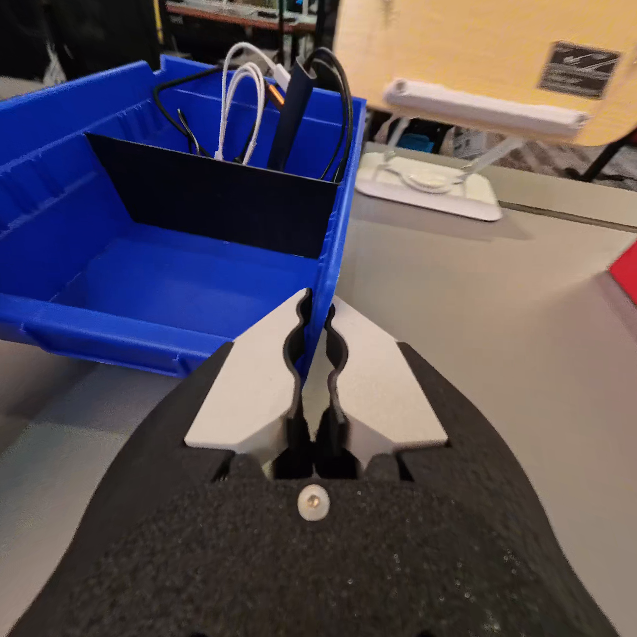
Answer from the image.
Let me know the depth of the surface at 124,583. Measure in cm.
4
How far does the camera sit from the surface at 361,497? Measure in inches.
2
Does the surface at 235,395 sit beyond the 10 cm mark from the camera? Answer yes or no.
No.
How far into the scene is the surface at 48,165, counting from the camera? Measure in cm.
18
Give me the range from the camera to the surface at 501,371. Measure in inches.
9
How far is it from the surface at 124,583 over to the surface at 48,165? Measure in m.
0.25
